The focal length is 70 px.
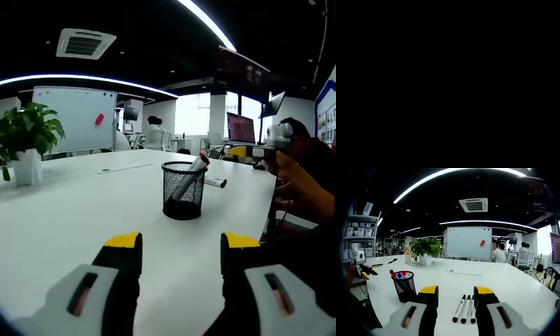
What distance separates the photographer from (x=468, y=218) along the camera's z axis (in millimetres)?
3623

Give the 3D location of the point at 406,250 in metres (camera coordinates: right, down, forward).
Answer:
(-0.613, -0.031, 0.817)

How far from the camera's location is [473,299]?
0.229 m

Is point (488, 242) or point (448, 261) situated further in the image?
point (488, 242)

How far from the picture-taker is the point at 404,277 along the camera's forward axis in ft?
0.573

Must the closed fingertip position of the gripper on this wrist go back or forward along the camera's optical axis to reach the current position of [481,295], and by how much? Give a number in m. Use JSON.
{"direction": "back", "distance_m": 0.050}

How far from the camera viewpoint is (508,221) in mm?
3017

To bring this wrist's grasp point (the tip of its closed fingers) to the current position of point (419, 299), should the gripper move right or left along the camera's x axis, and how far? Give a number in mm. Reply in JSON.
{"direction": "left", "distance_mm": 47}

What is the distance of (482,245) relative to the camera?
129.3 cm

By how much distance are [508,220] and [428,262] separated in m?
4.408

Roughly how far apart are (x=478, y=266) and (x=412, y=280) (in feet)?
2.253

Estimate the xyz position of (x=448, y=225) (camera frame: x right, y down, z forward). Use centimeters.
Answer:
(-39.8, -192.3, 490.4)

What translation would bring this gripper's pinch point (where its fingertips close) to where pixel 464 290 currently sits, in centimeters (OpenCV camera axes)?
(4.0, 11.7, 18.6)

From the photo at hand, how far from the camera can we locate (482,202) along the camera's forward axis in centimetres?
184.9

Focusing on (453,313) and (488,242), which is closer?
(453,313)

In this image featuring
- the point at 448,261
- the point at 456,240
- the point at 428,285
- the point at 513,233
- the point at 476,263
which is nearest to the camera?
the point at 428,285

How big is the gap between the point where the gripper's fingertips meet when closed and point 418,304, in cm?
8.9

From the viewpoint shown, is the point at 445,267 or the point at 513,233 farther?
the point at 513,233

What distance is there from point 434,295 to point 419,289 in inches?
11.07

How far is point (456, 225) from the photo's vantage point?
186.91 inches

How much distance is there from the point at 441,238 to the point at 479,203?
4049 mm

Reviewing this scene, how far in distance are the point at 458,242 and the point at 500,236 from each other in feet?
16.994

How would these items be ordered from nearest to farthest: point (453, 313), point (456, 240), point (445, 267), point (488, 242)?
point (453, 313) < point (445, 267) < point (488, 242) < point (456, 240)

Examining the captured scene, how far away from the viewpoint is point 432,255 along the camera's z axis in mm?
751

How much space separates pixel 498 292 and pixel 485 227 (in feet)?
4.150

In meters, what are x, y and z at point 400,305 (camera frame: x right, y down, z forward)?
(-0.178, 0.176, 0.153)

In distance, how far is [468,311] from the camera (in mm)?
167
